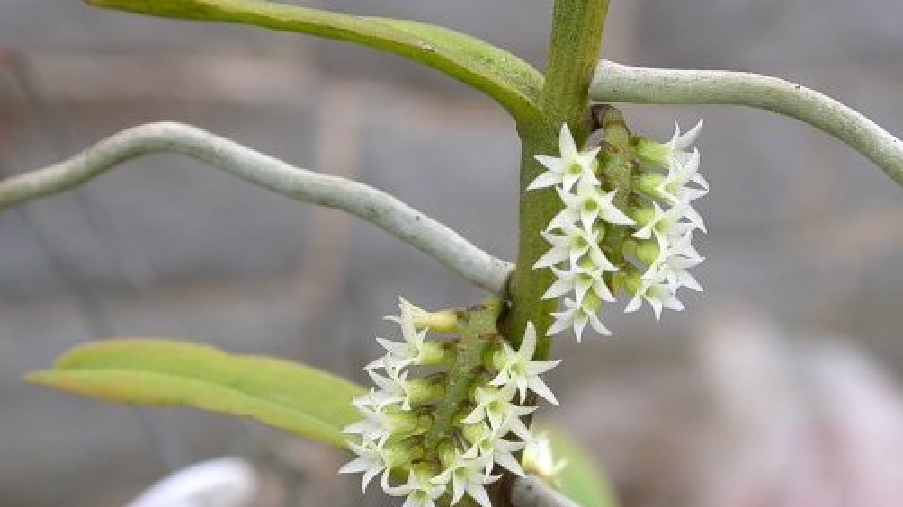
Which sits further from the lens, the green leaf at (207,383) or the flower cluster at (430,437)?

the green leaf

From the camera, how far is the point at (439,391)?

~30.5 cm

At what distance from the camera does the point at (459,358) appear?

~30.2 cm

